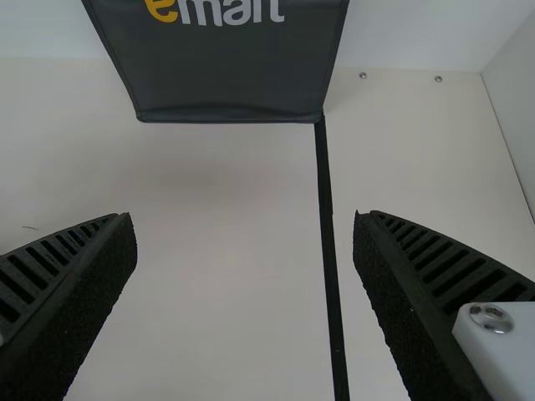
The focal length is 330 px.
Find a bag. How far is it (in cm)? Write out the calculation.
Location: (194, 60)
Edge pixels: (113, 61), (333, 61)
Size in the image = 333 - 113 = 220 px
True size ≈ 28.9 cm
Distance from the camera = focal length * true size / size in the image = 330 * 28.9 / 220 = 43.4 cm
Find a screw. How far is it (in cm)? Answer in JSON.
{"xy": [489, 317], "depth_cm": 6.1}
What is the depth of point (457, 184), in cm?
50.4
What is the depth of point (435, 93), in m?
0.582
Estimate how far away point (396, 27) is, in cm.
52.8
